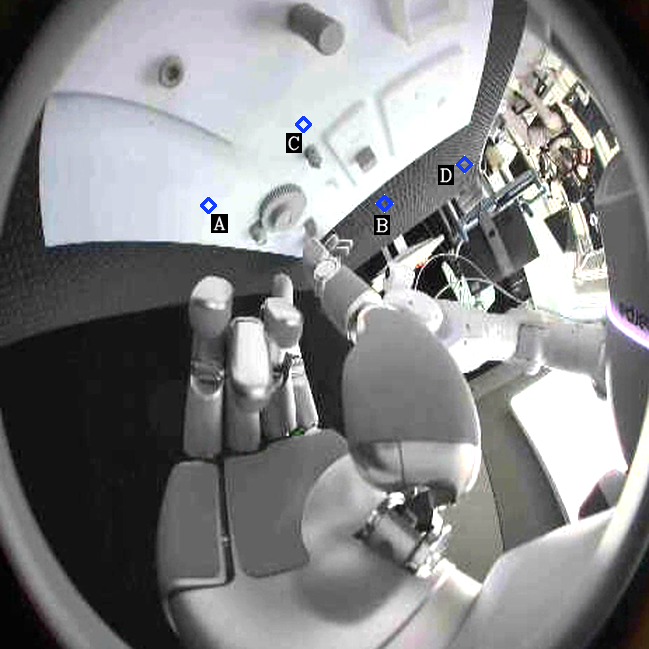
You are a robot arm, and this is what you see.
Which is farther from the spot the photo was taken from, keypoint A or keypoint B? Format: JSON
{"estimate": "keypoint B"}
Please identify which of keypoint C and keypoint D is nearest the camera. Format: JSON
{"estimate": "keypoint C"}
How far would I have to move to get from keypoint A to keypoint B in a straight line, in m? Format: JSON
{"estimate_m": 0.336}
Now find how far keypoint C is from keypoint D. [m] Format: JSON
{"estimate_m": 0.453}
